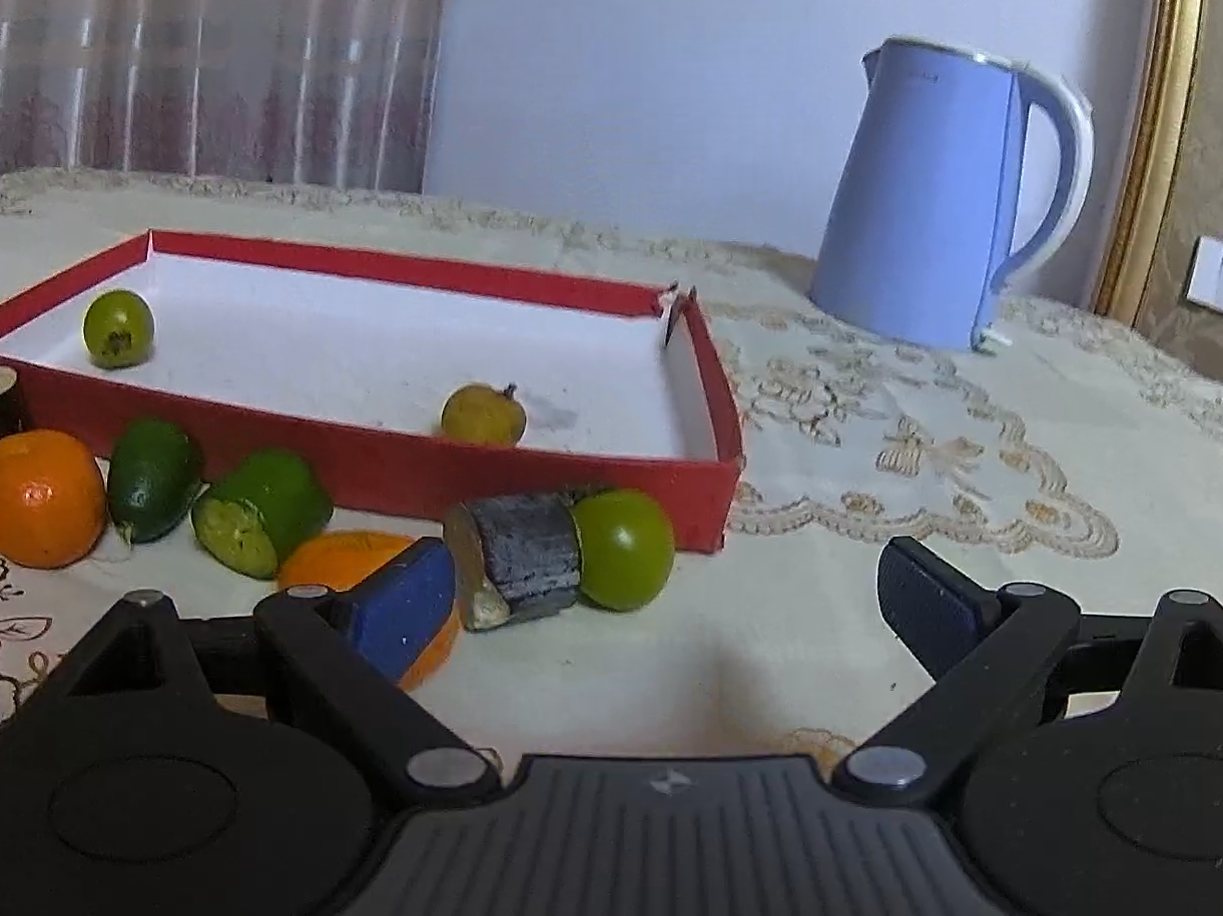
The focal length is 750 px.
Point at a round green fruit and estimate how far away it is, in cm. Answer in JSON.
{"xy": [625, 549], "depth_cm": 20.4}
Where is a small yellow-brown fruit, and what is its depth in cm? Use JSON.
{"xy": [481, 412], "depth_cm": 26.8}
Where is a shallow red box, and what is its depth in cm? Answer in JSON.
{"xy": [354, 453], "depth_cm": 21.8}
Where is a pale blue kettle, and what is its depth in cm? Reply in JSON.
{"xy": [934, 201], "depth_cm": 52.6}
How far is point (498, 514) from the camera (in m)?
0.192
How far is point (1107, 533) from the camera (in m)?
0.308
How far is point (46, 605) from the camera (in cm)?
14.7
